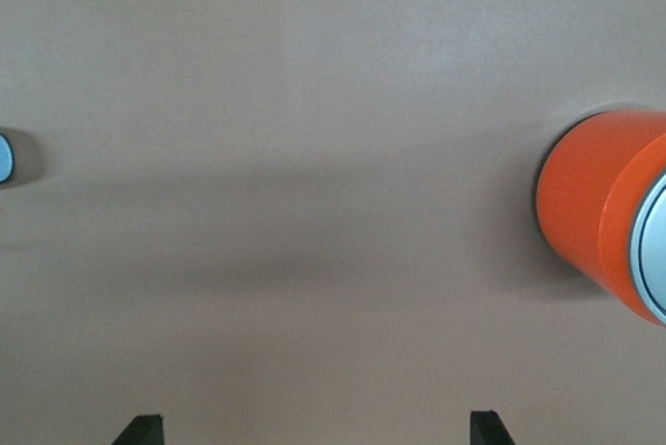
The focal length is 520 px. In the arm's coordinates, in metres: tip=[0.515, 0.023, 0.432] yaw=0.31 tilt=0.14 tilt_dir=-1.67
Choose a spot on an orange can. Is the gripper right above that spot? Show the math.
Orange can: pixel (658, 202)
Where the gripper would land: (360, 190)
Offset right in the picture: about 0.226 m
Offset up in the picture: about 0.024 m (measured parallel to the ground, though from here the point appears below the landing spot)
Picture right, in the arm's axes = (cos(yaw), sin(yaw)) = (cos(0.31), sin(0.31)) = (0.952, 0.305)
Picture up, in the arm's axes = (-sin(yaw), cos(yaw)) = (-0.305, 0.952)
Move = offset right * picture right + offset up * picture up = 0.226 * (0.952, 0.305) + 0.024 * (-0.305, 0.952) = (0.208, 0.092) m
Goal = tip + move = (0.515, 0.023) + (0.208, 0.092) = (0.723, 0.115) m
Length of the move = sqrt(0.208^2 + 0.092^2) = 0.227 m
Lined up (within 0.02 m)? 0.227 >= 0.02, so no
